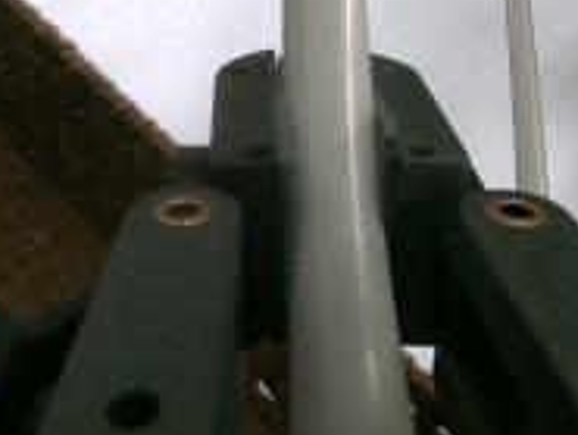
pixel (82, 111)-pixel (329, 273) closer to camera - pixel (329, 273)
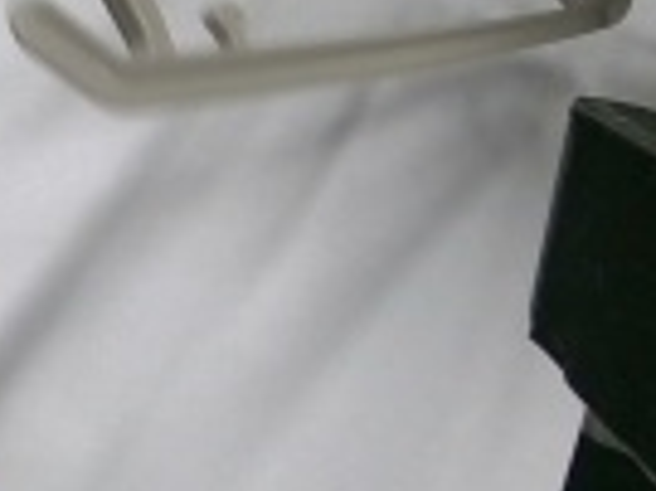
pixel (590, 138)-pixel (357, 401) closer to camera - pixel (590, 138)
